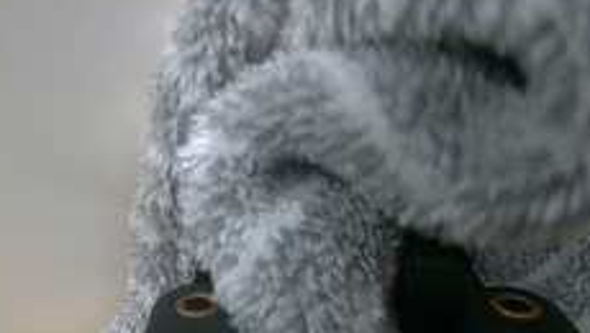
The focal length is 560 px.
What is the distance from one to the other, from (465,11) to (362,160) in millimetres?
21

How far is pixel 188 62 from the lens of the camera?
8.1 centimetres

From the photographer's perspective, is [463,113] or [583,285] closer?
[463,113]

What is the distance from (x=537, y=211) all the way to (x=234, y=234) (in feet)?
0.127

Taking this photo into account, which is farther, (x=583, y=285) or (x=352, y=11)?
(x=583, y=285)

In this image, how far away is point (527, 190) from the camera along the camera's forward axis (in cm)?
6.9

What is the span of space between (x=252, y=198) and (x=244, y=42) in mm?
22

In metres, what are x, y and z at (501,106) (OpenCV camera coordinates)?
(0.024, -0.007, 0.068)

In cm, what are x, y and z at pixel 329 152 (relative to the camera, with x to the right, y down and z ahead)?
(0.4, -0.2, 7.3)

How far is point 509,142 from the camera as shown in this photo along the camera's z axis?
0.068 m

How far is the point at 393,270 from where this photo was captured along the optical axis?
78 mm

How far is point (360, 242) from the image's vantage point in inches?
2.94

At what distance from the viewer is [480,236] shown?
0.072 meters

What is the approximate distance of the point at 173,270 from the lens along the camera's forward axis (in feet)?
0.301

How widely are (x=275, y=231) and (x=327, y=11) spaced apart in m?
0.029

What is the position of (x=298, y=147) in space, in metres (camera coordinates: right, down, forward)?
(0.000, -0.002, 0.074)

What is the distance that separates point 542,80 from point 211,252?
0.155 feet

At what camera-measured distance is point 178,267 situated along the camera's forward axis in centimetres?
9.1

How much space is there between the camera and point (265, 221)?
0.075 meters

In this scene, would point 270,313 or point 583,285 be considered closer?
point 270,313
